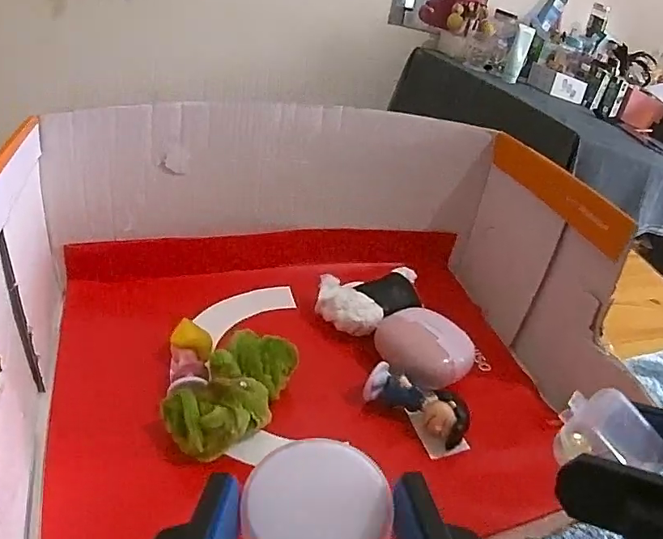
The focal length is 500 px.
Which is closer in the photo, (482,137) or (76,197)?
(76,197)

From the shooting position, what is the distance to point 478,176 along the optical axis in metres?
0.318

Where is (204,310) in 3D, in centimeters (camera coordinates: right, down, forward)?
(-7.1, 2.2, 27.2)

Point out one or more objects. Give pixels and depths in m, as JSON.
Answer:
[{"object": "pink case", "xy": [425, 350], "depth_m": 0.241}, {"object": "cardboard box", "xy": [251, 163], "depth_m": 0.276}, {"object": "small doll", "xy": [425, 410], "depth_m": 0.216}, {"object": "green plush", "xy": [227, 394], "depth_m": 0.189}, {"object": "round white container", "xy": [316, 515], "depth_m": 0.106}]

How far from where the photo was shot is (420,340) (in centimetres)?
24.5

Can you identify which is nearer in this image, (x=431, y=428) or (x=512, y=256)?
(x=431, y=428)

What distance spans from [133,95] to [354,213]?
1062 mm

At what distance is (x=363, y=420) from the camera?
0.734ft

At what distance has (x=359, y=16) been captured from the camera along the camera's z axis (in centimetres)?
122.1

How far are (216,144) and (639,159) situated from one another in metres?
0.939

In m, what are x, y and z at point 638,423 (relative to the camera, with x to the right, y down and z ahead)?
(0.094, 0.042, 0.124)

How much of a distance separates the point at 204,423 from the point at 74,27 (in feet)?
3.913

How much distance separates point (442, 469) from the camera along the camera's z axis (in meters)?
0.203

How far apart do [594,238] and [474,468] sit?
0.130m

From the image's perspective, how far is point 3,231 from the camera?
6.45 inches

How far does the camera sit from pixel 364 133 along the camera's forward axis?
11.33 inches

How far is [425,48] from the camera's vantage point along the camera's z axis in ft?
4.249

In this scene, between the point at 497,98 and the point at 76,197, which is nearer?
the point at 76,197
